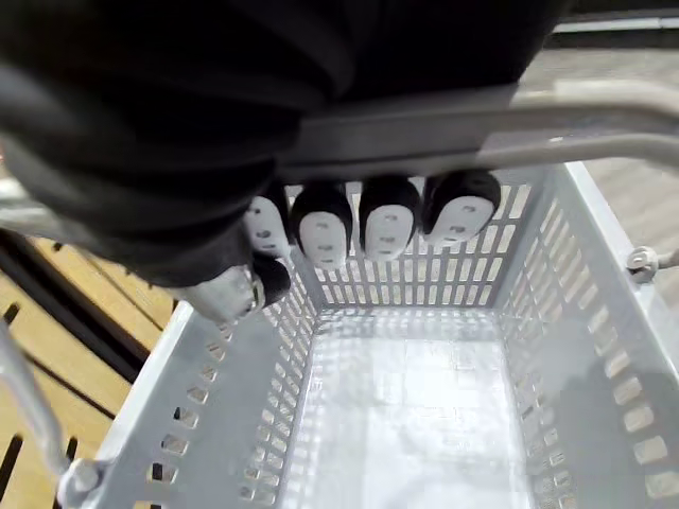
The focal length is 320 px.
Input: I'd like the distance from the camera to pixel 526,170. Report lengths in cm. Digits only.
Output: 21.9
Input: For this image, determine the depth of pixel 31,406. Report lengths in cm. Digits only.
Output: 12.9
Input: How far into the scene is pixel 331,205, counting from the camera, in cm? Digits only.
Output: 8.4
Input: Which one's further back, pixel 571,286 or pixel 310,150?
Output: pixel 571,286
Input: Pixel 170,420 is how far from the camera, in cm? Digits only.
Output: 17.4
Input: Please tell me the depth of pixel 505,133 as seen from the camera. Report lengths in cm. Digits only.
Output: 6.7
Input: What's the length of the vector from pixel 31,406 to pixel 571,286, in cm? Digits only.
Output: 27.8
